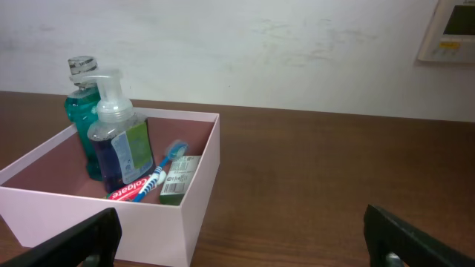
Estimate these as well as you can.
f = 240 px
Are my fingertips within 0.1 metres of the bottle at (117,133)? no
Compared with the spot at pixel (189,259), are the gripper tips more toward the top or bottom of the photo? top
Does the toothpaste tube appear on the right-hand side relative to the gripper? no
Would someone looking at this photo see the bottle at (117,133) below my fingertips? no
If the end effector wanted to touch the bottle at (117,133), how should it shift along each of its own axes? 0.149 metres left, 0.055 metres down, 0.201 metres forward
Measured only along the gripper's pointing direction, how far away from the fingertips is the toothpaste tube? ~0.185 metres
